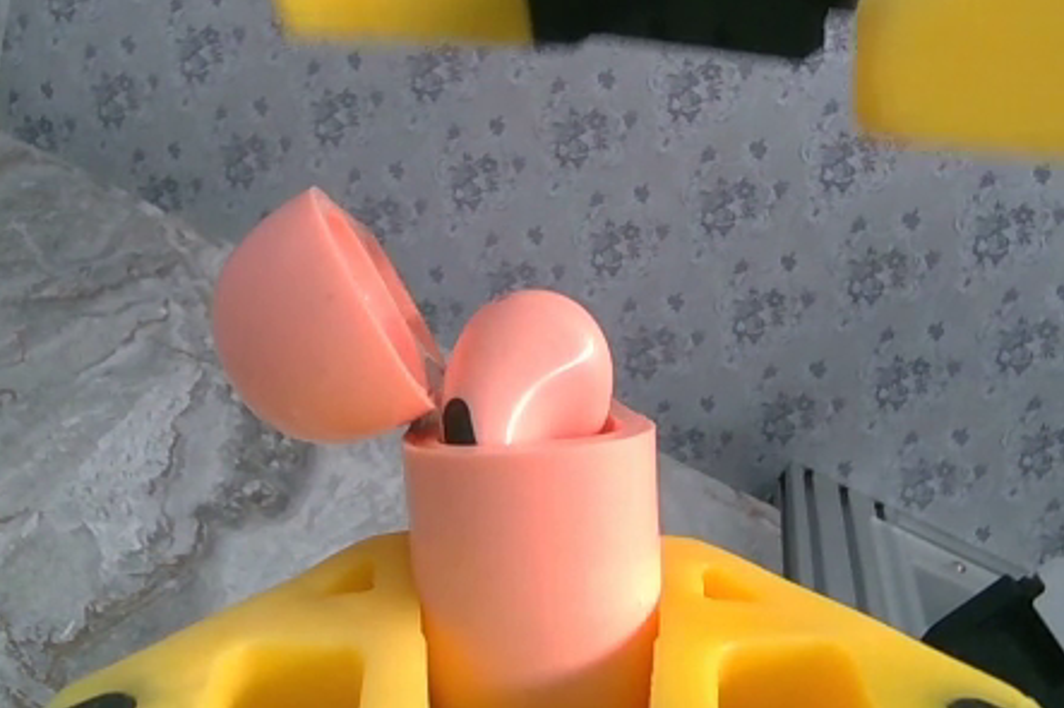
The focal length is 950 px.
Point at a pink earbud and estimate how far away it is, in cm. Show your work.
Location: (529, 366)
Edge pixels: (447, 368), (611, 368)
Apparent size = 611 - 447 = 164 px
Actual size ≈ 1.4 cm
Distance = focal length · actual size / apparent size = 950 · 1.4 / 164 = 8.1 cm
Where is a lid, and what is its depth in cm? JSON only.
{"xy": [327, 349], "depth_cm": 7.4}
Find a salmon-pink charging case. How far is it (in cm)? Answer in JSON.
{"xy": [536, 522], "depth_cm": 7.0}
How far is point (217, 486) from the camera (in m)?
0.48
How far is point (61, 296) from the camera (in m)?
0.56
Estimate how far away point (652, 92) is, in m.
0.66
